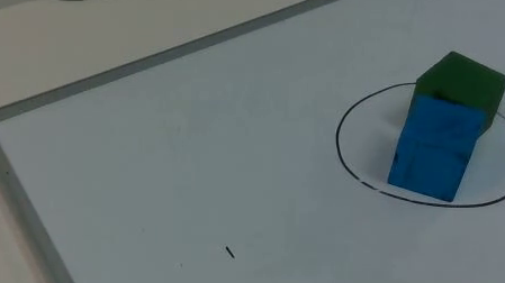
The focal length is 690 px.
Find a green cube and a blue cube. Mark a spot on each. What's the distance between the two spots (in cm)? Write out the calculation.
Green cube: pixel (459, 80), depth: about 51.6 cm
Blue cube: pixel (442, 130), depth: about 48.2 cm
Gap in the image plane: about 4.9 cm
Depth gap = 51.6 - 48.2 = 3.4 cm
Distance = sqrt(gap in the image plane^2 + depth gap^2) = sqrt(4.9^2 + 3.4^2) = 6.0 cm
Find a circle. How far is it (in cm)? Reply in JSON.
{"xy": [369, 129], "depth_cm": 56.3}
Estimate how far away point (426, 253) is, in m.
0.48
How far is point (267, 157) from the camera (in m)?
0.55
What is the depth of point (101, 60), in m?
0.64
